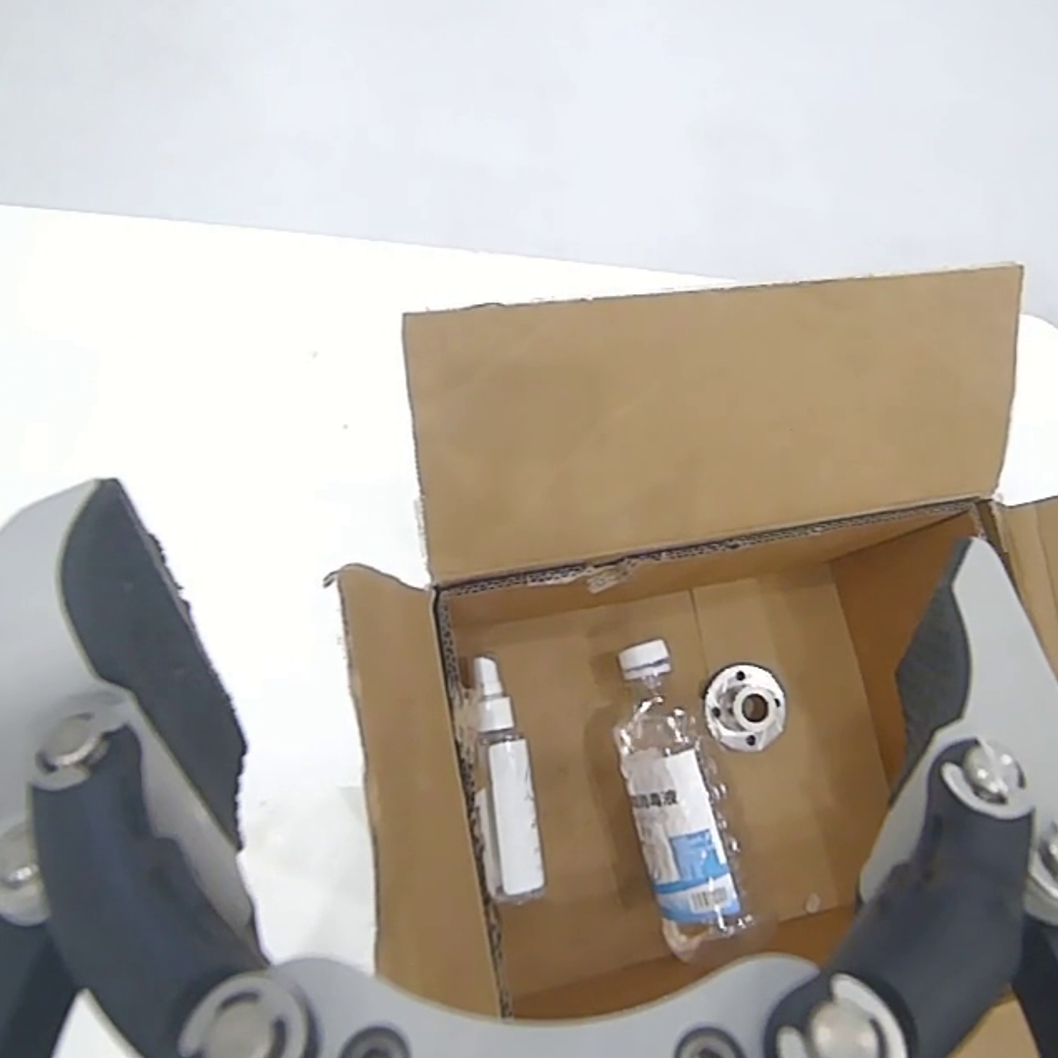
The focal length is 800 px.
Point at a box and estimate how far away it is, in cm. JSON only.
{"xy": [702, 418], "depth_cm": 35.9}
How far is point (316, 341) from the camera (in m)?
0.543
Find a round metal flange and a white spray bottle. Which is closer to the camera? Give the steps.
Round metal flange: at (744, 704), depth ≈ 52.9 cm
White spray bottle: at (504, 787), depth ≈ 45.9 cm
Depths: 45.9 < 52.9
Closer to the camera: white spray bottle
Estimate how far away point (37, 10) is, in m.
1.217
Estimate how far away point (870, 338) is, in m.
0.369
